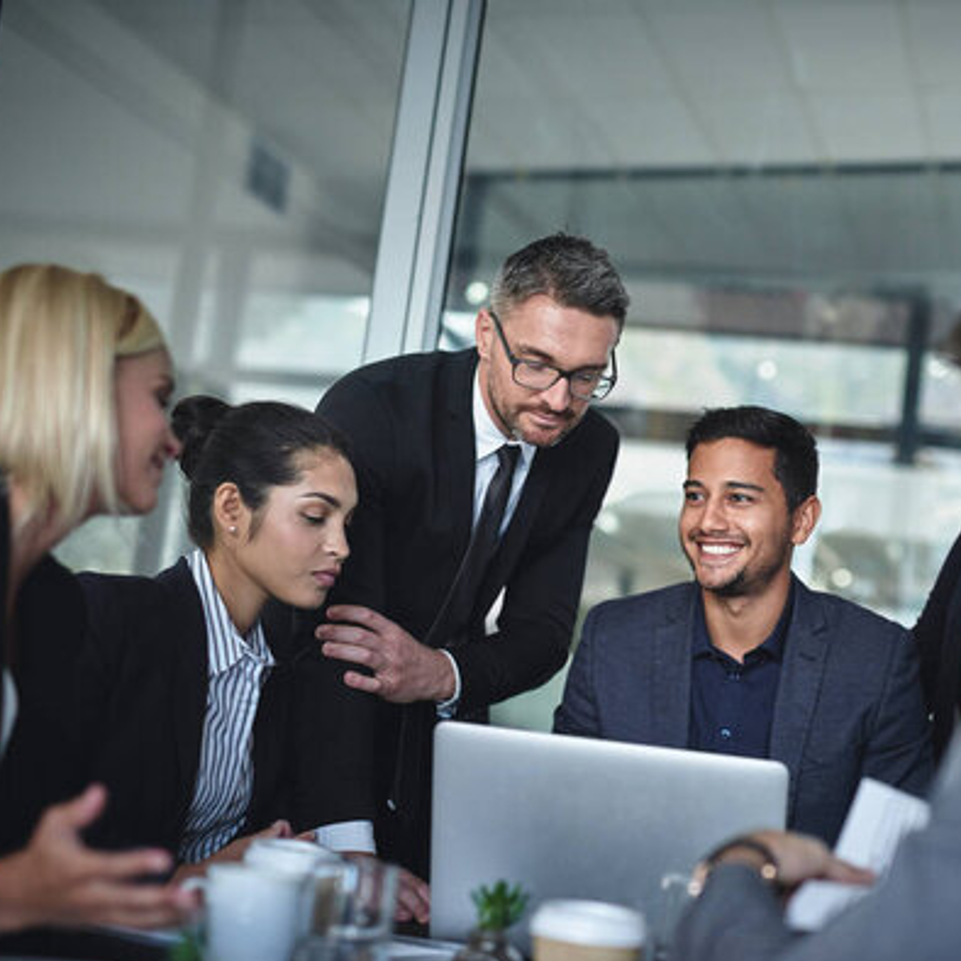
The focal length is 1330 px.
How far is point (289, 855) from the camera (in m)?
1.552
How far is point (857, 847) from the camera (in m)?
1.477
